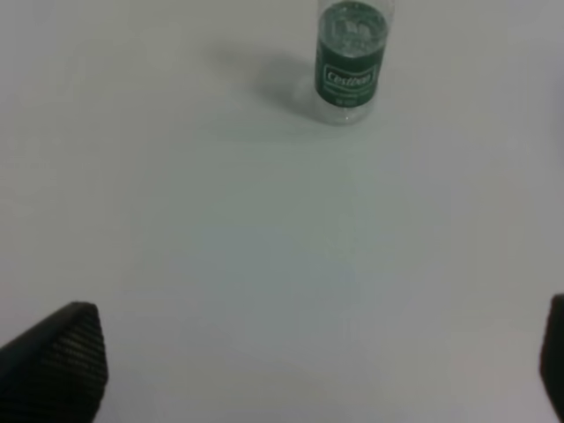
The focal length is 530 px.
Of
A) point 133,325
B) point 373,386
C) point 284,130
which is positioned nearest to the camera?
point 133,325

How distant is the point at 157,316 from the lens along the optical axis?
1.198ft

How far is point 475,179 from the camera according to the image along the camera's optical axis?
1.419ft

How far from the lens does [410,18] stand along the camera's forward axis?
1.736 feet

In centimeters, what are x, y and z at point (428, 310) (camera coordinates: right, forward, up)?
(9.9, 37.4, -6.7)

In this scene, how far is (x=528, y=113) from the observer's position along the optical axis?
1.533 feet

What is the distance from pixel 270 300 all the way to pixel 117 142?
0.625 feet

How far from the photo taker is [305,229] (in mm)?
407

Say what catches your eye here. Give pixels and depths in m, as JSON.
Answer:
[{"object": "bottle", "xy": [353, 62], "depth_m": 0.400}]

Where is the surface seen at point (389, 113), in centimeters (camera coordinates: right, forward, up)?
(8.9, 46.7, 8.9)

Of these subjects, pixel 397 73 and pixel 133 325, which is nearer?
pixel 133 325

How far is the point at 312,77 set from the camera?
0.487m

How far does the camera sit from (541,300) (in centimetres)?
37.9

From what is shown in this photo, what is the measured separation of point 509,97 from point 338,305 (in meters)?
0.254

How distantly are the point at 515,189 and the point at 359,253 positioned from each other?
0.457 ft

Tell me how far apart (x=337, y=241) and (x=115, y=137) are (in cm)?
20.5

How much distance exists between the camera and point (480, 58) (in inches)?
19.74
